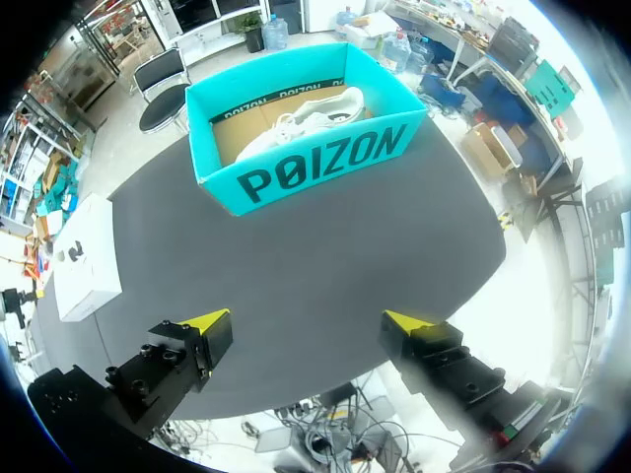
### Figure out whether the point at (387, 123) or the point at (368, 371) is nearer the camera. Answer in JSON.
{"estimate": "point at (387, 123)"}

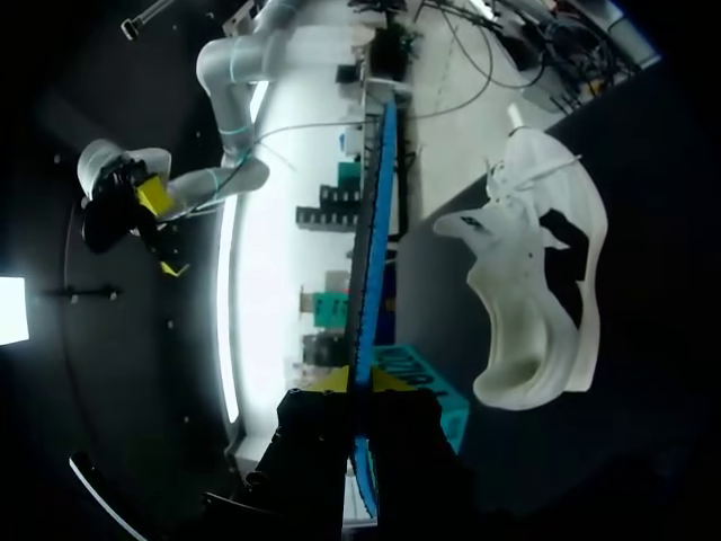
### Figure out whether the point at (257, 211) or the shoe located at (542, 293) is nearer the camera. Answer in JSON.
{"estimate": "shoe located at (542, 293)"}

